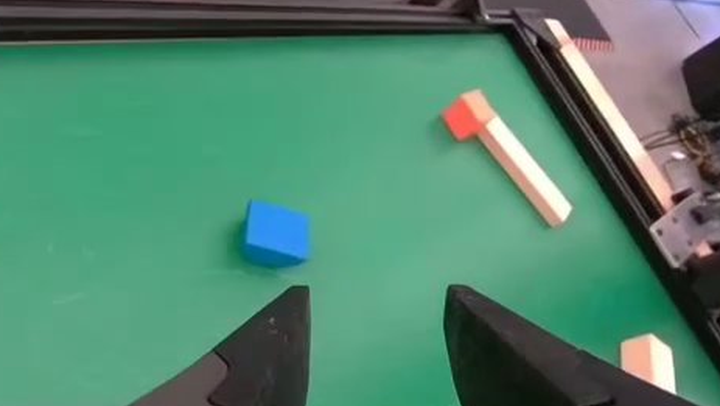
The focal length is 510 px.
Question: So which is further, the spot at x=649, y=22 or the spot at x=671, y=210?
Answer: I think the spot at x=649, y=22.

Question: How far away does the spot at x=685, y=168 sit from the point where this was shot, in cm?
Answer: 306.4 centimetres or so.

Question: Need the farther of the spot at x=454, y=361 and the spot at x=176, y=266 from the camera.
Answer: My answer is the spot at x=176, y=266.

